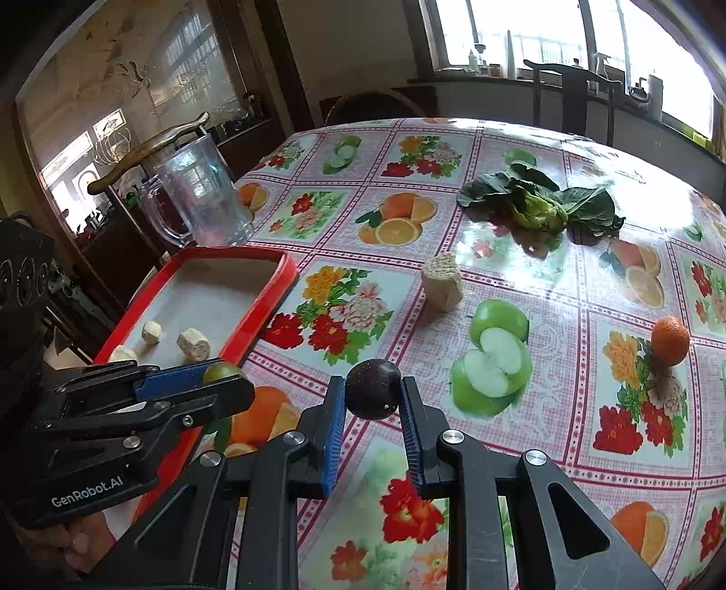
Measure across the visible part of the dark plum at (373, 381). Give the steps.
Real size ~ 2.7 cm
Opposite edges: (373, 359), (373, 420)
Apparent size = 420 - 359 = 61 px
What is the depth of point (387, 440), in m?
0.143
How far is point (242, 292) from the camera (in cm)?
25.0
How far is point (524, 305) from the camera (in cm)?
17.9
